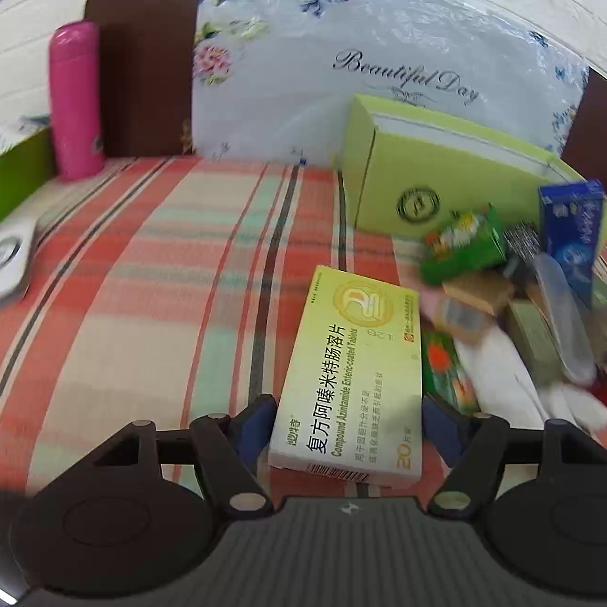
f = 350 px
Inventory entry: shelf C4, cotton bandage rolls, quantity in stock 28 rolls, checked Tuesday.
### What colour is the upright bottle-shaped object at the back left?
Pink

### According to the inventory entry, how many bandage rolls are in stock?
28 rolls

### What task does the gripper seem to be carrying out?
Picking up a medicine box

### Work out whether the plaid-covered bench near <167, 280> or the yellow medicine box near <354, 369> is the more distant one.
The plaid-covered bench.

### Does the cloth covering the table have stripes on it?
Yes, the cloth has a striped pattern.

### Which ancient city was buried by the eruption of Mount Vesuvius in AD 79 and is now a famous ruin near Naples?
Pompeii

